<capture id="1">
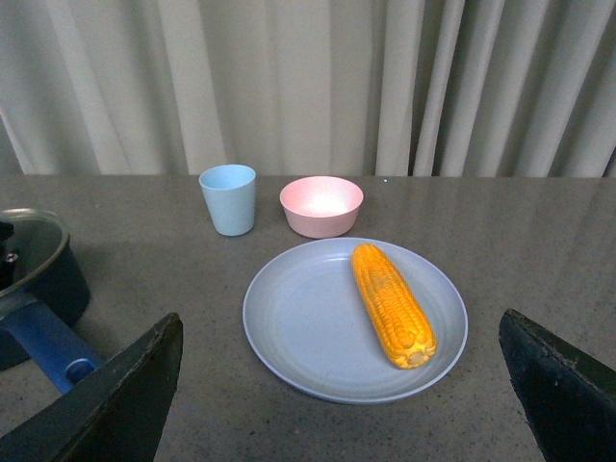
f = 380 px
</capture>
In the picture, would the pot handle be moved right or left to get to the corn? right
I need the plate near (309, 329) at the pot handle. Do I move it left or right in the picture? left
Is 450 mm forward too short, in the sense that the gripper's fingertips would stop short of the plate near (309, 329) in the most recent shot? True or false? false
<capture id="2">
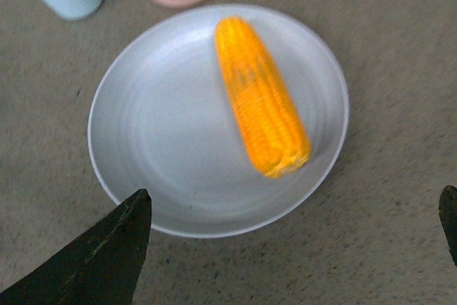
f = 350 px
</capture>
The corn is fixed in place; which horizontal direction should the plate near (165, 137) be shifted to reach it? right
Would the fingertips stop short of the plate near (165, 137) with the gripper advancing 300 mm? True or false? false
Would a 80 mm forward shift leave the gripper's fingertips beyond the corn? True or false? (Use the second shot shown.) false
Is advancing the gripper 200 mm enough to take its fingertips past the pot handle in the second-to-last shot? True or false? true
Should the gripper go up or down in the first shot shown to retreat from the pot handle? up
